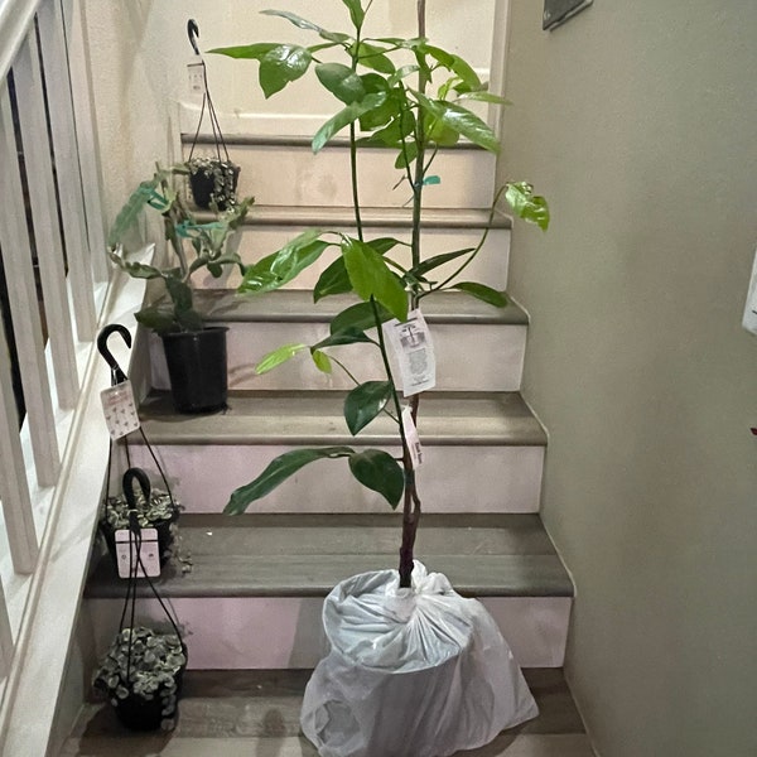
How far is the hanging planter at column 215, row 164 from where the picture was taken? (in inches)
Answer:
I'd estimate 112.8 in.
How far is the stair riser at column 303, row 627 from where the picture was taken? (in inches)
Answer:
I'd estimate 88.2 in.
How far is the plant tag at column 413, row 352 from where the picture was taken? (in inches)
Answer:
I'd estimate 73.9 in.
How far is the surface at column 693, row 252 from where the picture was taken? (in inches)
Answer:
I'd estimate 69.0 in.
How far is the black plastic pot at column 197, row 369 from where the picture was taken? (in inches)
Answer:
I'd estimate 96.1 in.
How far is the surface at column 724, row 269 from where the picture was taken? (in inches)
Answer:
I'd estimate 66.0 in.
